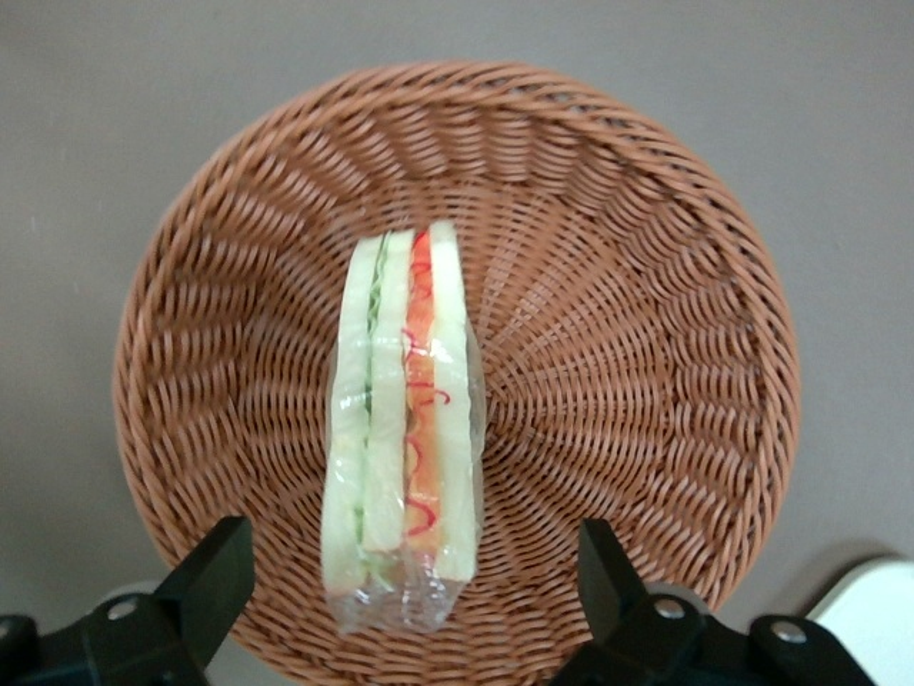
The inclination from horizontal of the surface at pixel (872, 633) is 0 deg.
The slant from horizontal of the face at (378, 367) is 45 deg.
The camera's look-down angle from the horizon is 81 deg.
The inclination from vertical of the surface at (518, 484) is 89 deg.
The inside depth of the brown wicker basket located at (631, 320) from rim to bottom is 46 mm.
